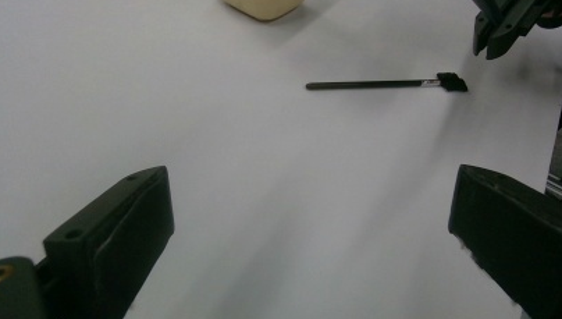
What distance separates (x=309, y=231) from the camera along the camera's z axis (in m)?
0.185

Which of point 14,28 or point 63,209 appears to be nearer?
point 63,209

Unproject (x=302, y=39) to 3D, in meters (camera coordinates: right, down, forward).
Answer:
(0.022, -0.122, 0.308)

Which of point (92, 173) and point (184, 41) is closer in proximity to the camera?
point (92, 173)

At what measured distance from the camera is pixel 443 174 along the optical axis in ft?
0.742

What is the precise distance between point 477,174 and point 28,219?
21.5 cm

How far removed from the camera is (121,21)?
288 mm

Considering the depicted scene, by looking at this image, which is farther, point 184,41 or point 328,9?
point 328,9

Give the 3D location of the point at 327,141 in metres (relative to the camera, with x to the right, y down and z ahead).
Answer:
(0.036, -0.014, 0.231)

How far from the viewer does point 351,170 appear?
0.217 meters

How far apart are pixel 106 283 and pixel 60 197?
0.149 m

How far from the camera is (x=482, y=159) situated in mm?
241

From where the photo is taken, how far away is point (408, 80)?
0.950 ft

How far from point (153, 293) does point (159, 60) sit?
193 millimetres

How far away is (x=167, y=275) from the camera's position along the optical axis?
0.525 ft

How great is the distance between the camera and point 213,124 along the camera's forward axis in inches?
8.90

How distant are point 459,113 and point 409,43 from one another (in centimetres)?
10.7
